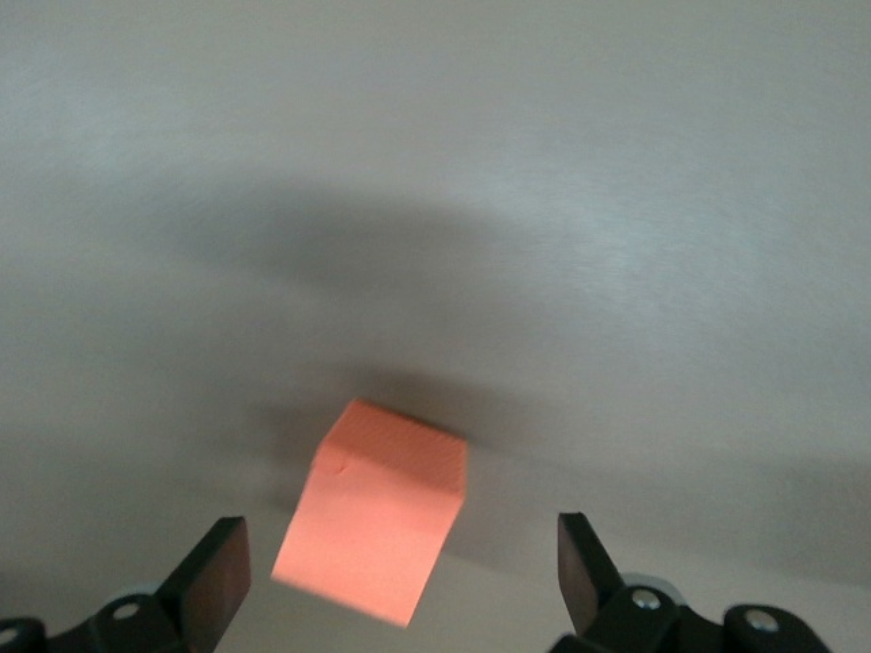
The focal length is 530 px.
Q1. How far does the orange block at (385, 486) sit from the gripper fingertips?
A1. That's about 1.5 inches.

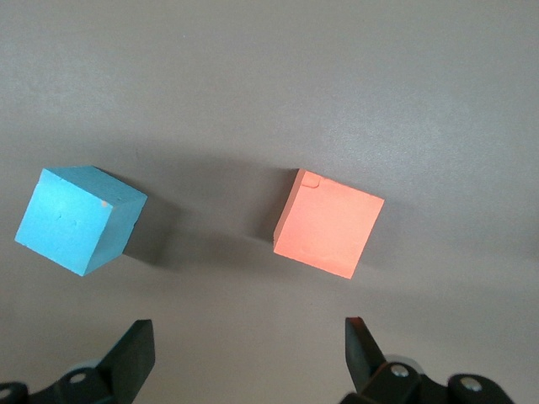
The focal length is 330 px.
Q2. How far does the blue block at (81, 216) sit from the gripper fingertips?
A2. That's about 6.1 inches.

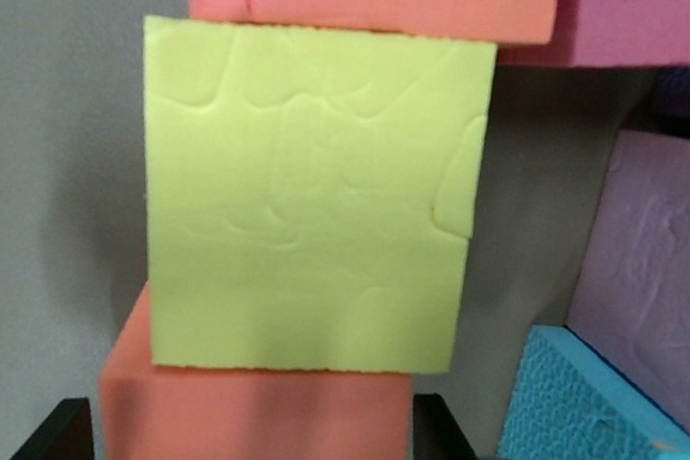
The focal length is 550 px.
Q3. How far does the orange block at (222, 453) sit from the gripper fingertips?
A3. That's about 2.2 inches.

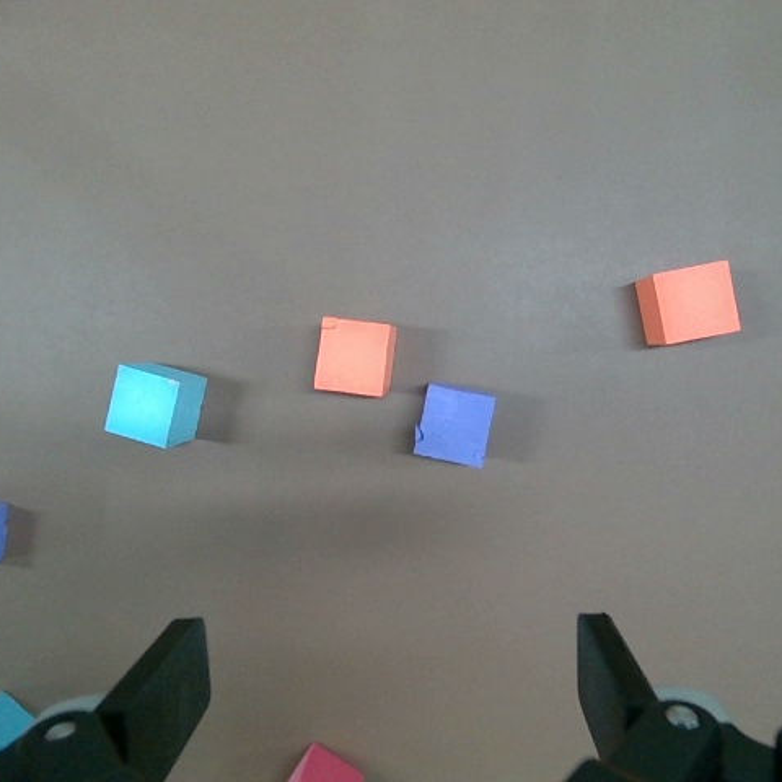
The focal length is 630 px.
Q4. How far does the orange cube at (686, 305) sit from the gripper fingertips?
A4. That's about 17.0 inches.

